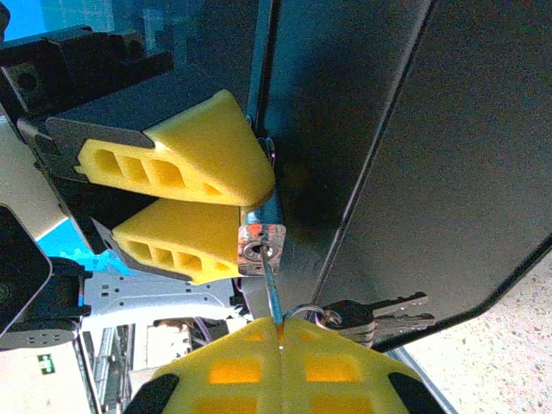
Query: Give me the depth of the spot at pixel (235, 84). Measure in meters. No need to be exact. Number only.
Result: 0.73
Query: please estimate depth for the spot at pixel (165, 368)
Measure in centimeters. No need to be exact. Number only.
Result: 7
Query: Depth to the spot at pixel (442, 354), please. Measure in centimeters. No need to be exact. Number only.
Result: 30
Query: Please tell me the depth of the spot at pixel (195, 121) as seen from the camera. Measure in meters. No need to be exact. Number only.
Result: 0.10
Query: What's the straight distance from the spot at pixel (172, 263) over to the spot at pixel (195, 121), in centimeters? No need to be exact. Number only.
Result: 7
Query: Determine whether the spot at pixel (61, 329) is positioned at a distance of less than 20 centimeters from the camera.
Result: no
